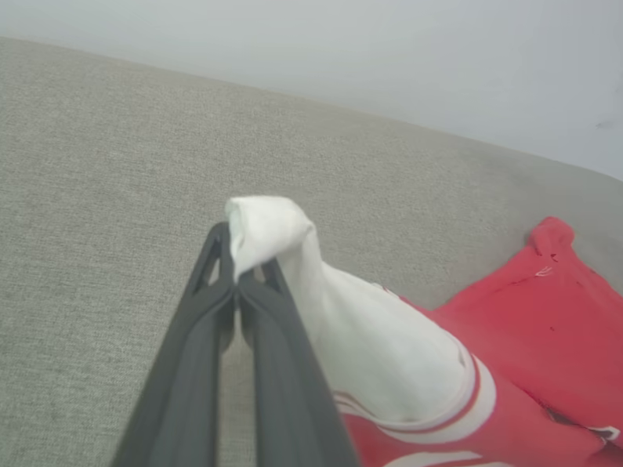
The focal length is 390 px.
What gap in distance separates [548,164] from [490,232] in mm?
277

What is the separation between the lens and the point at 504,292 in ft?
1.104

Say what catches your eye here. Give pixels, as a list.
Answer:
- white sleeve [374,343]

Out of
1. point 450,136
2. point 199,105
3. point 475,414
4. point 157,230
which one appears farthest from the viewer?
point 450,136

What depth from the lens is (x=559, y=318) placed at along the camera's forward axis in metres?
0.340

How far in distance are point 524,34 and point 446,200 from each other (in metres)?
0.438

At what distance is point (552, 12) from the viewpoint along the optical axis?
625mm

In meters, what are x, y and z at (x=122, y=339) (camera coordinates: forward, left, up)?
(0.203, 0.104, -0.059)

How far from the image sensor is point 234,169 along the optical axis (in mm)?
321

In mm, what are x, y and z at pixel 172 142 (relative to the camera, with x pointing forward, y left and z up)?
(320, 122, 80)

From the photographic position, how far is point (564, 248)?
0.396 meters

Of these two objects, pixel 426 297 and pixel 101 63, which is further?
pixel 101 63

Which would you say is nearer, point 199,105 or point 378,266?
point 378,266

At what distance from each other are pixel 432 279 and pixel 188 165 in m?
0.215

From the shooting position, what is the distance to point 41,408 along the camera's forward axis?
172 millimetres

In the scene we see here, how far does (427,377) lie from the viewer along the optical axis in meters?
0.136

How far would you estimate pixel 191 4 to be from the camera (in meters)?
0.530

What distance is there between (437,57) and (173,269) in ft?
1.973
